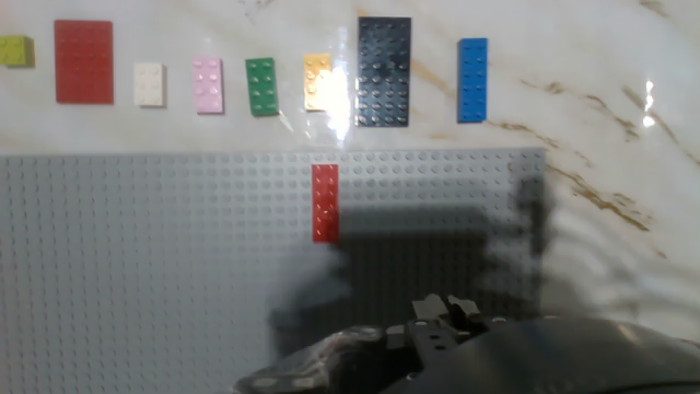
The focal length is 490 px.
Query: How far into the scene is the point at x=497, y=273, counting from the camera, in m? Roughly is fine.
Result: 0.32
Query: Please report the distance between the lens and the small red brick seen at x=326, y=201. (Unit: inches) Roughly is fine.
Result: 12
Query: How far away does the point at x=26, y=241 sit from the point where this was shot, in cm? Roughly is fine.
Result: 32
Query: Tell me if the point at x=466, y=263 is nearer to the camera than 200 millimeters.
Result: No
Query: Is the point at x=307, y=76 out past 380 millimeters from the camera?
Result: No
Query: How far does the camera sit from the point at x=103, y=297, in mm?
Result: 320
